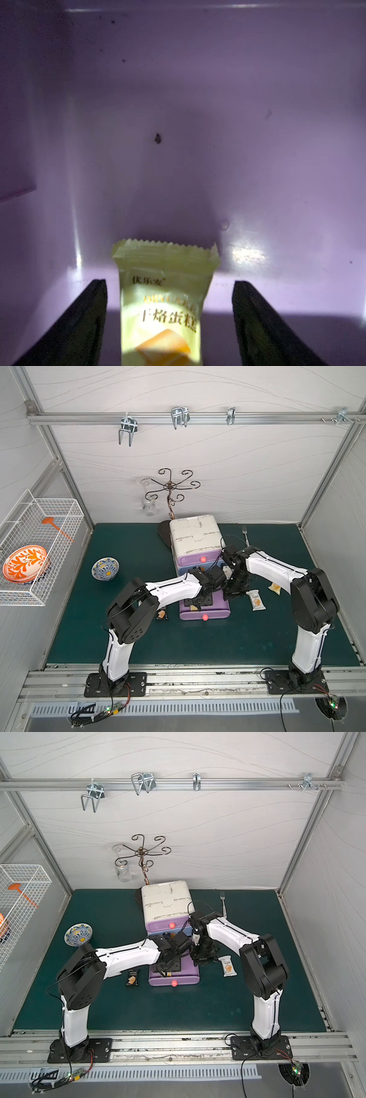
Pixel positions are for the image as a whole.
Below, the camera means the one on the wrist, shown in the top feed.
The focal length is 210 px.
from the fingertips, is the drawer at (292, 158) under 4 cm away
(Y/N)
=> N
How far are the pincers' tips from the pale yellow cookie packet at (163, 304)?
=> 9 mm
